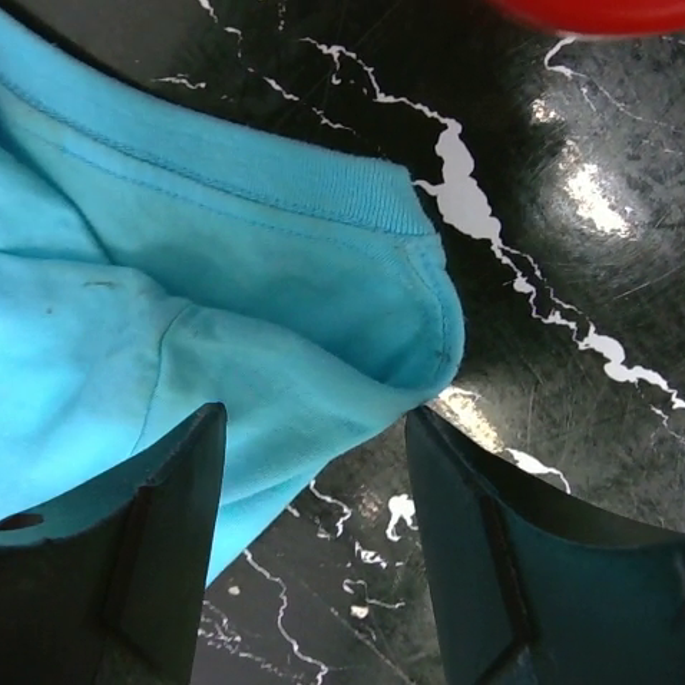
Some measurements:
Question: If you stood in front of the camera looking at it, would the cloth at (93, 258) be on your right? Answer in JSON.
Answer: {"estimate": "yes"}

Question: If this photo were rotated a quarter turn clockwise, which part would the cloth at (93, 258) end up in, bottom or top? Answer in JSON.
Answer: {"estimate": "top"}

